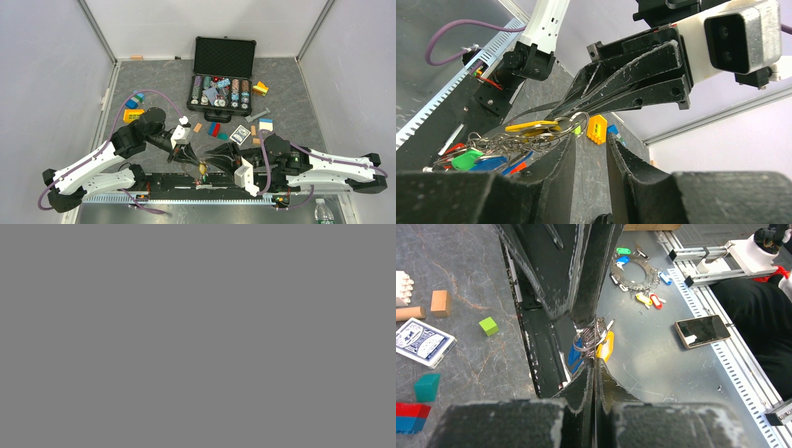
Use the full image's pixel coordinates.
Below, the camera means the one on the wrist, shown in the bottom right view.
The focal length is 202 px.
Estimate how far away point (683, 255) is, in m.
0.66
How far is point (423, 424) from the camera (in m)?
0.33
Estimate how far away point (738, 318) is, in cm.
66.9
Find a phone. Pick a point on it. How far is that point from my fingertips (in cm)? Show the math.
Where the fingertips would meet: pixel (594, 361), depth ≈ 14.9 cm
Phone: pixel (702, 330), depth ≈ 54.9 cm
Forward = object depth - fingertip depth = 54.9 - 14.9 = 40.0 cm
Right of the fingertips ≈ 28.9 cm
Down from the fingertips ≈ -3.5 cm
Total distance = sqrt(forward^2 + right^2 + down^2) = sqrt(40.0^2 + 28.9^2 + (-3.5)^2) = 49.5 cm
